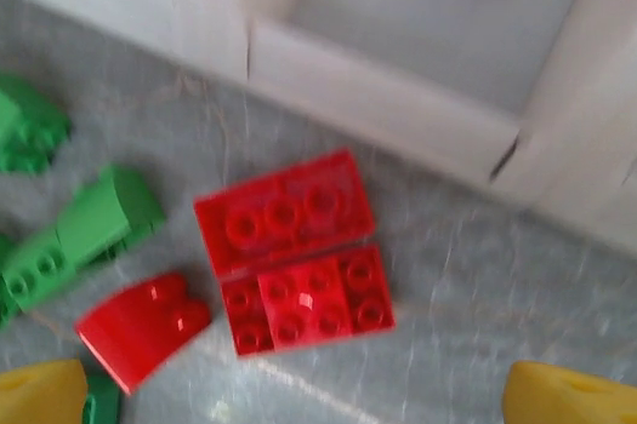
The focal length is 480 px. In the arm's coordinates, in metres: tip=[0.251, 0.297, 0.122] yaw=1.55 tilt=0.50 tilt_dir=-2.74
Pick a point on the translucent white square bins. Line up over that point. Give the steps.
Translucent white square bins: pixel (386, 102)
Where the gripper would land: (347, 298)
Error right in the image ≈ 0.016 m
Error up in the image ≈ 0.069 m
Image right, in the arm's axes = (cos(yaw), sin(yaw)) = (cos(1.55), sin(1.55)) = (0.021, 1.000)
Image up, in the arm's axes = (-sin(yaw), cos(yaw)) = (-1.000, 0.021)
Move = error right * image right + error up * image up = 0.016 * (0.021, 1.000) + 0.069 * (-1.000, 0.021) = (-0.069, 0.017) m
Target = tip + move = (0.251, 0.297) + (-0.069, 0.017) = (0.182, 0.314) m
Distance to move = sqrt((-0.069)^2 + 0.017^2) = 0.071 m
Lined up to begin with (within 0.02 m)? 0.071 >= 0.02, so no
